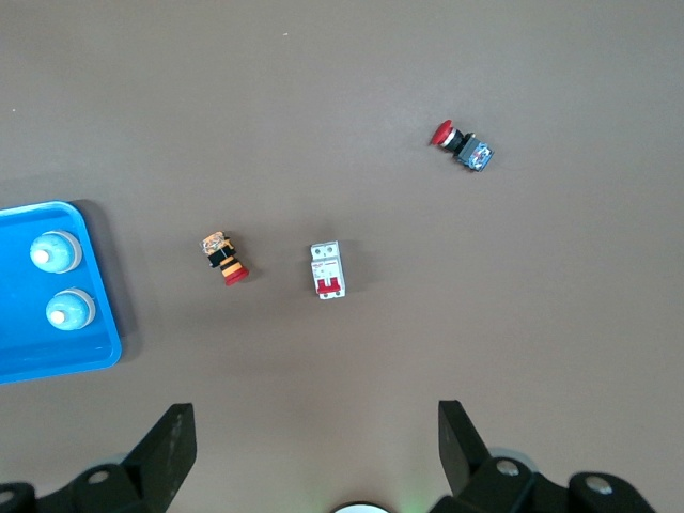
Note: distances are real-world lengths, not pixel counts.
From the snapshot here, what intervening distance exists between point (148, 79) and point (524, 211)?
0.565 meters

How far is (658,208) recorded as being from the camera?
0.588m

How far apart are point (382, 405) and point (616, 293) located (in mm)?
398

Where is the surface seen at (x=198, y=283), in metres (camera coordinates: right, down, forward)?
(-0.225, 0.039, 0.636)

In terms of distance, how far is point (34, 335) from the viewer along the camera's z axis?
2.170 ft

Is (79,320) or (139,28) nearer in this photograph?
(139,28)

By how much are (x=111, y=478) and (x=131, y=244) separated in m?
0.592

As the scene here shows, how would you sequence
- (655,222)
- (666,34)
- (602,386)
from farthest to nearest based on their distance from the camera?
(602,386)
(655,222)
(666,34)

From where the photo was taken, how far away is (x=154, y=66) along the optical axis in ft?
1.871

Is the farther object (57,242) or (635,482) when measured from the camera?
(635,482)

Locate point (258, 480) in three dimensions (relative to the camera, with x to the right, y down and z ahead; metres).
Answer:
(-0.149, 0.384, 0.711)

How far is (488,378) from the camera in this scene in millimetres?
654

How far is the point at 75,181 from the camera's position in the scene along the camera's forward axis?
60.8 centimetres

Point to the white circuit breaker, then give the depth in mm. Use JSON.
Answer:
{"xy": [329, 270], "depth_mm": 558}

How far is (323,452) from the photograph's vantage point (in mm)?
693

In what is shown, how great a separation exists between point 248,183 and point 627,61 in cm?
54.3

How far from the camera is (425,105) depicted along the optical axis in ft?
1.868

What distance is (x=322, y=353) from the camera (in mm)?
654
